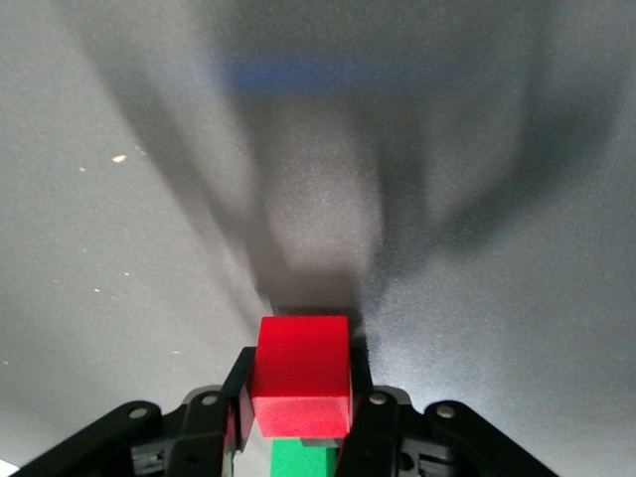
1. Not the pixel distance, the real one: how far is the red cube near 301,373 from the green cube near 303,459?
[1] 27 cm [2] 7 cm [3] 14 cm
2
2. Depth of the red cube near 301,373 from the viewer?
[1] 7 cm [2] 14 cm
2
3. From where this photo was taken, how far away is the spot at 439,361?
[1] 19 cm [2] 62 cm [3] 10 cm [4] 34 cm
1
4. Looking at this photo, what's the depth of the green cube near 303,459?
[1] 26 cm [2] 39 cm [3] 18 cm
3
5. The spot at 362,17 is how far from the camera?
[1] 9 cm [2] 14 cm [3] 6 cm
1
